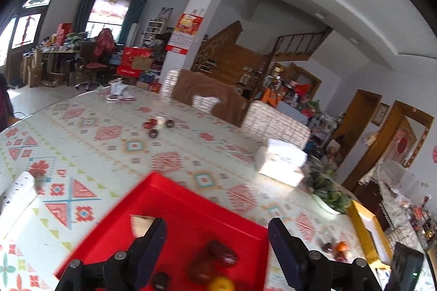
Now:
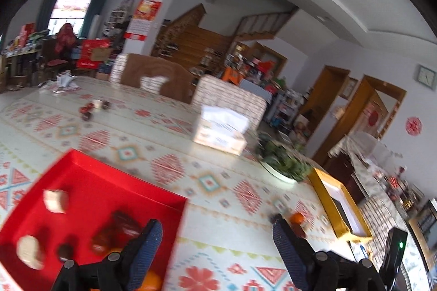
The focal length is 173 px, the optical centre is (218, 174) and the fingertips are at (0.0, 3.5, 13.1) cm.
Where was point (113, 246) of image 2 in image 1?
[215, 274]
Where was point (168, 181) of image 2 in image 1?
[245, 210]
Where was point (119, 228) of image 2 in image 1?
[221, 257]
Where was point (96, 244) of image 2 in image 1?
[201, 273]
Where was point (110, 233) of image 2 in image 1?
[212, 262]
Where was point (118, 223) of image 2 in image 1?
[219, 252]
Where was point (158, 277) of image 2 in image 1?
out of view
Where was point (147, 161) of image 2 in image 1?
[224, 189]
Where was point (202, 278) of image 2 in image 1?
out of view
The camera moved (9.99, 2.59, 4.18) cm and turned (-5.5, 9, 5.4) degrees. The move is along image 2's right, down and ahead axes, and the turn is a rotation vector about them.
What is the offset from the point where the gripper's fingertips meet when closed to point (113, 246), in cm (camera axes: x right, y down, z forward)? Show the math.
In image 1: (215, 274)
Lens distortion: too large to triangulate
Depth by eye ≈ 16.8 cm
Right of the camera ≈ -12.6 cm
Down from the camera ≈ 8.7 cm
From the fingertips = (right, down, depth) − fingertips = (-12.6, 8.7, 16.8) − (0.0, 3.5, 13.1) = (-12.6, 5.2, 3.7) cm
Between the fingers? no
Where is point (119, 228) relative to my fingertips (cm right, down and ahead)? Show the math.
In image 1: (221, 257)
Lens distortion: too large to triangulate
Depth by eye ≈ 18.3 cm
Right of the camera ≈ -12.4 cm
Down from the camera ≈ 6.7 cm
From the fingertips = (right, down, depth) − fingertips = (-12.4, 6.7, 18.3) − (0.0, 3.5, 13.1) = (-12.4, 3.2, 5.2) cm
Between the fingers? no
